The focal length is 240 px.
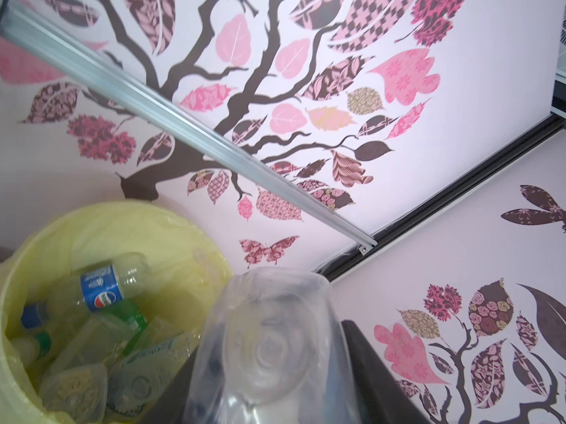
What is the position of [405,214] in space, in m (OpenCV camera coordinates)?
(0.375, 0.005, 0.730)

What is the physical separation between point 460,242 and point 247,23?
68.8 cm

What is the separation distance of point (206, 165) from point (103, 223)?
182 mm

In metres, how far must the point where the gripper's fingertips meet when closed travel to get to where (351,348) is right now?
0.028

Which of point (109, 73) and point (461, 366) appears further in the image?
point (461, 366)

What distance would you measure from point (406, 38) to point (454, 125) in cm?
25.0

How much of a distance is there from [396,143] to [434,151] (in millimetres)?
121

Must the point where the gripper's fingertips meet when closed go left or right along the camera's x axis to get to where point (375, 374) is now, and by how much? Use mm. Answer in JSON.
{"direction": "right", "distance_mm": 29}

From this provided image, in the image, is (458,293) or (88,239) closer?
(88,239)

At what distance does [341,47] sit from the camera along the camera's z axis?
1.116 feet

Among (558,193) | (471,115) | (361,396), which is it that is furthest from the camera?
(558,193)

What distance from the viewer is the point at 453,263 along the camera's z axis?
0.632m

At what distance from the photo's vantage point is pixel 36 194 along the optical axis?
38.4 cm

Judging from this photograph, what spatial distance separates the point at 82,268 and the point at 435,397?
2.534 ft

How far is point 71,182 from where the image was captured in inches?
15.33

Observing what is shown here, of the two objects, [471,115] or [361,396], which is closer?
[361,396]

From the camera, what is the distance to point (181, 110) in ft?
1.074

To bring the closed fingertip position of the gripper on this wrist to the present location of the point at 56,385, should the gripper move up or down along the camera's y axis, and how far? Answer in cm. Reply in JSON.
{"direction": "down", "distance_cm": 12.3}

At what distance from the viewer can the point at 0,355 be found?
0.583 feet

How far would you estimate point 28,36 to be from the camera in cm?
22.3

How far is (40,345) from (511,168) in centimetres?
100.4

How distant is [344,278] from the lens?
2.683 feet

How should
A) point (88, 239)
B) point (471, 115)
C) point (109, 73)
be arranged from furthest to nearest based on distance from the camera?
1. point (471, 115)
2. point (88, 239)
3. point (109, 73)

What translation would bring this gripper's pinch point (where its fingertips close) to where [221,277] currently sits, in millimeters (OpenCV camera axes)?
(-101, 56, 308)

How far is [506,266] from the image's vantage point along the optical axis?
564mm

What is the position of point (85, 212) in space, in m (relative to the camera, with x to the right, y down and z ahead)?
(-0.240, -0.001, 0.285)

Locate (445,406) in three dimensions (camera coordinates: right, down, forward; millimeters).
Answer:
(369, 411, 560)
